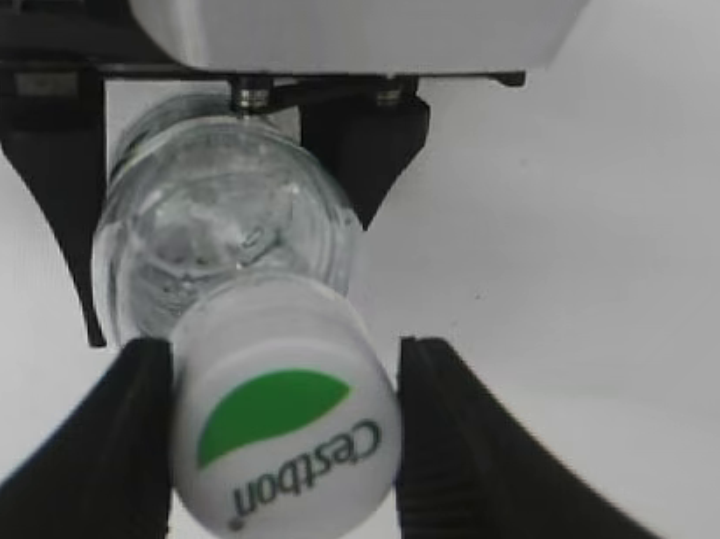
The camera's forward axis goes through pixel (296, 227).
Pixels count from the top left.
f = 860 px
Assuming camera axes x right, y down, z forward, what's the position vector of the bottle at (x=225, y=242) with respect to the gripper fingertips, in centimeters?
-1.3, -2.2, 4.8
